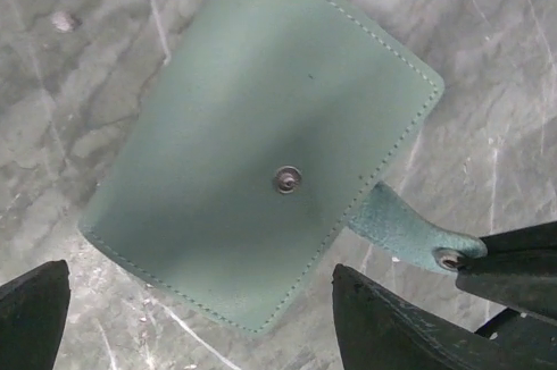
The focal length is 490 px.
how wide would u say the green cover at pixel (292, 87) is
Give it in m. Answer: 0.076
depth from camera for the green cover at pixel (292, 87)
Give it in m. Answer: 0.148
